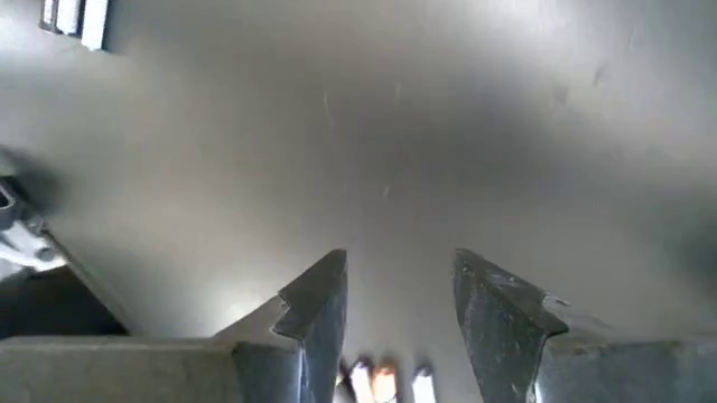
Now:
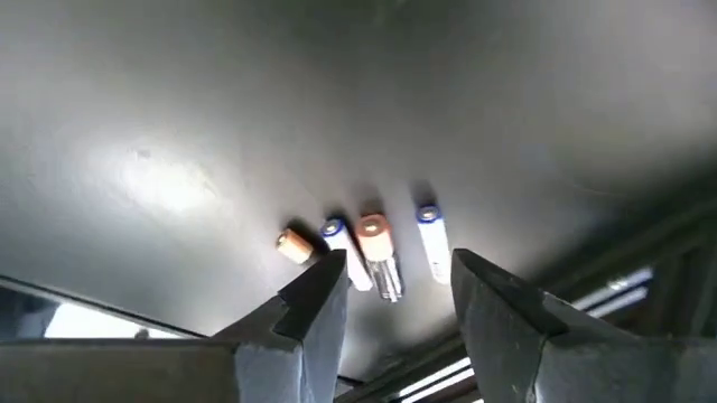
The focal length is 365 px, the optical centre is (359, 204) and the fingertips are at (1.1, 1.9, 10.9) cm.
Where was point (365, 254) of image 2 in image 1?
[376, 390]
